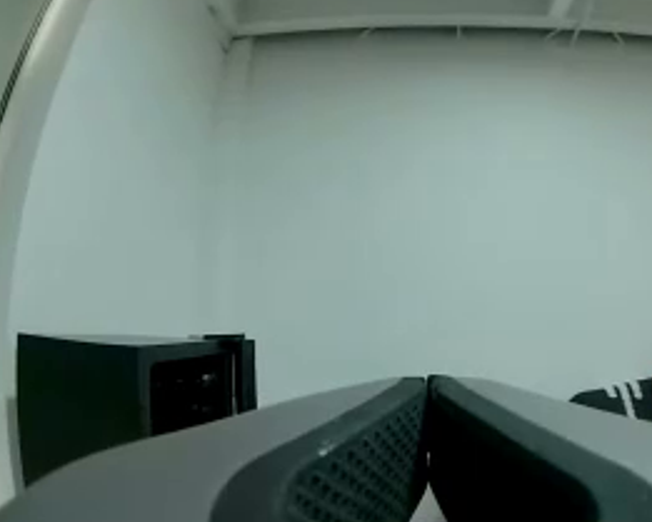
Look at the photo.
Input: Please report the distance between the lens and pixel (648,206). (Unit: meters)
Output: 1.681 meters.
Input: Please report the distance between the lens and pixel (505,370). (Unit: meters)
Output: 1.749 meters.
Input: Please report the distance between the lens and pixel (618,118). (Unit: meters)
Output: 1.776 meters.
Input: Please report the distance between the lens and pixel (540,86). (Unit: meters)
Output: 1.903 meters.
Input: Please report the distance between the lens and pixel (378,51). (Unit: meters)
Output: 2.126 meters.
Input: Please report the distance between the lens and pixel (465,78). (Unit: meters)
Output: 1.999 meters.
